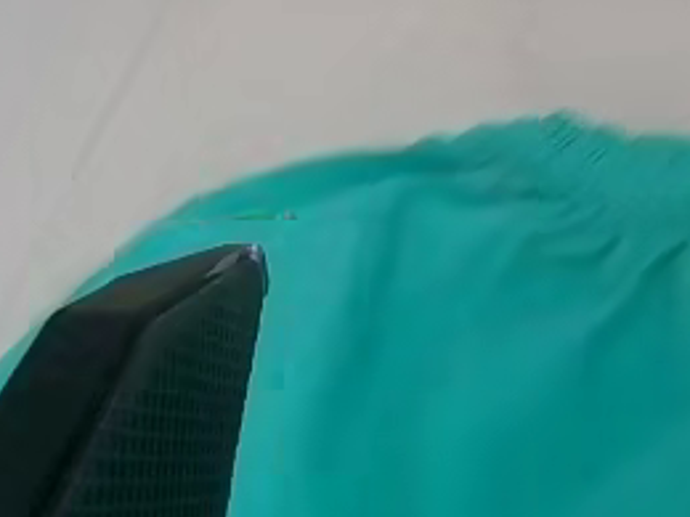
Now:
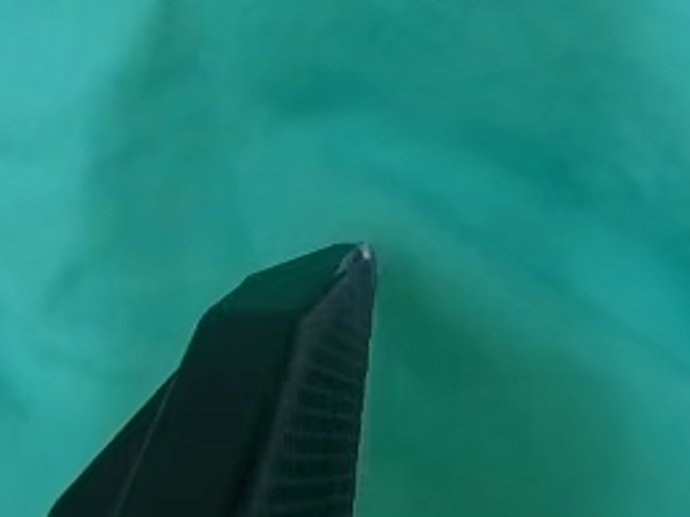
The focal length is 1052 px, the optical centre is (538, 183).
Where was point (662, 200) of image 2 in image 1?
out of view
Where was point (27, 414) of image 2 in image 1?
out of view
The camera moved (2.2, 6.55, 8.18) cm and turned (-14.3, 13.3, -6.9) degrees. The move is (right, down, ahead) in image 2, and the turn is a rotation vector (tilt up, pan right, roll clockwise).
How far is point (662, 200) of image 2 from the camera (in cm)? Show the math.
In image 1: out of view, so can't triangulate
Depth by eye ≈ 9.9 cm
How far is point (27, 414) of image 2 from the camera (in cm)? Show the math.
In image 1: out of view, so can't triangulate
Depth by eye ≈ 10.2 cm
